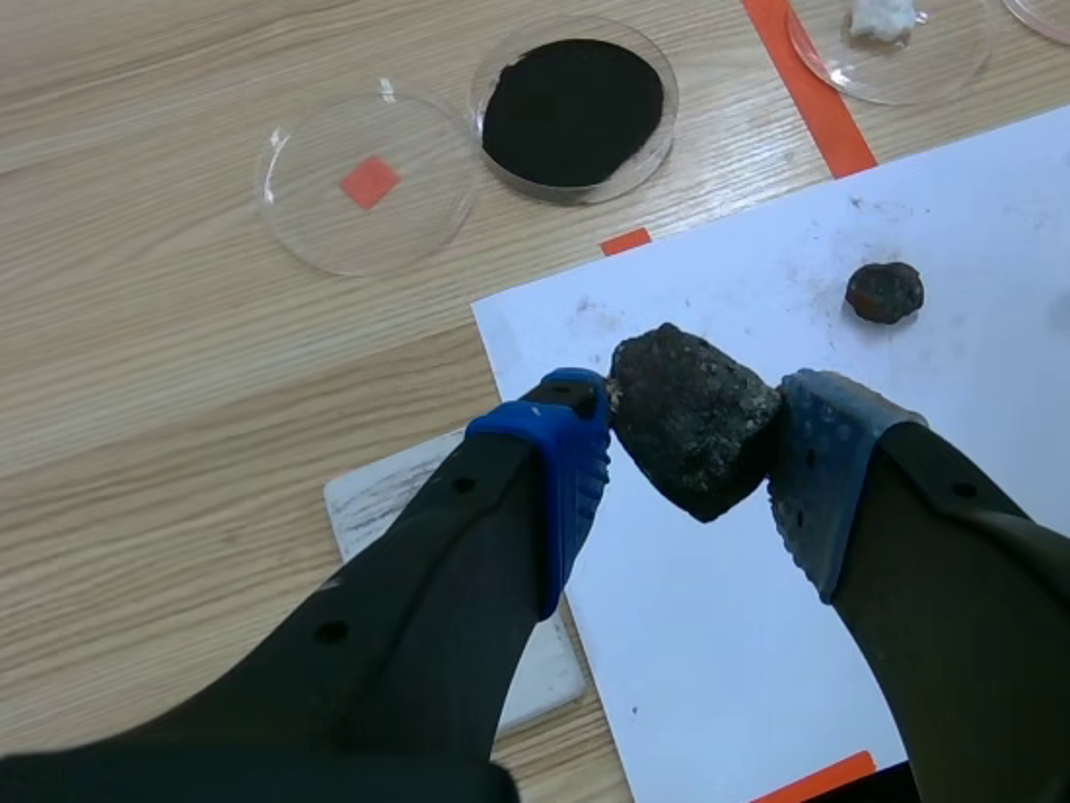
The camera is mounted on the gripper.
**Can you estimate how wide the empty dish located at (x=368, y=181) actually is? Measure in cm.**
9.2 cm

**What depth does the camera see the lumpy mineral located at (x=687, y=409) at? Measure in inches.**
5.5 in

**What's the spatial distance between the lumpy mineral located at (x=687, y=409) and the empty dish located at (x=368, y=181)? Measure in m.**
0.243 m

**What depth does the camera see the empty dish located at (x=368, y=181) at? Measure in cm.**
32.5 cm

